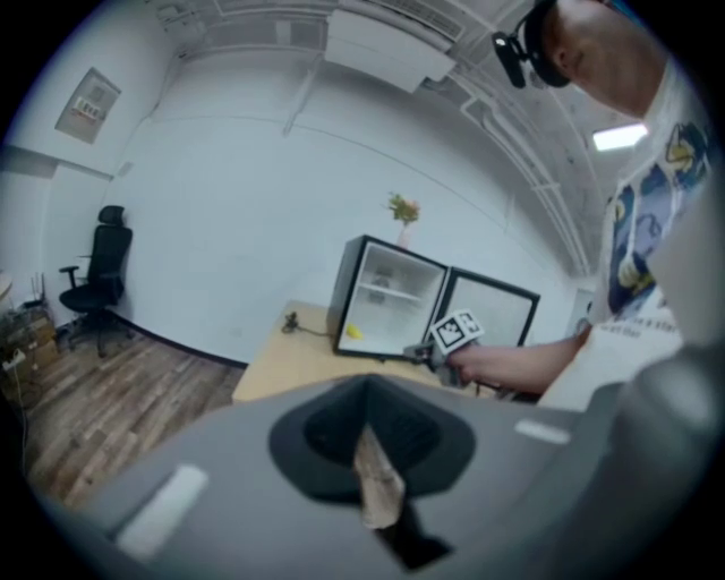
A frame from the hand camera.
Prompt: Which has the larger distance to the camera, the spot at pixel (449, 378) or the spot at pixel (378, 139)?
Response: The spot at pixel (378, 139).

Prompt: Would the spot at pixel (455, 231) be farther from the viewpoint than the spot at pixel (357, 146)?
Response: Yes.

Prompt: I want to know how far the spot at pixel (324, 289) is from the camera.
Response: About 132.1 centimetres.

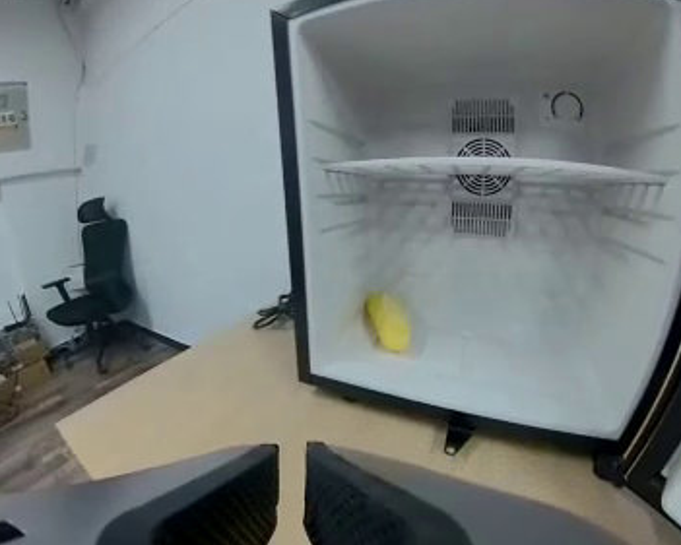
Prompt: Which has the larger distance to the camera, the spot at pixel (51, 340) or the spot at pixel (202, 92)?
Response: The spot at pixel (51, 340).

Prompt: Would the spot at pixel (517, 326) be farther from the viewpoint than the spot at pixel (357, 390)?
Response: Yes.

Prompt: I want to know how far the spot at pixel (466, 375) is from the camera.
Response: About 36.3 centimetres.

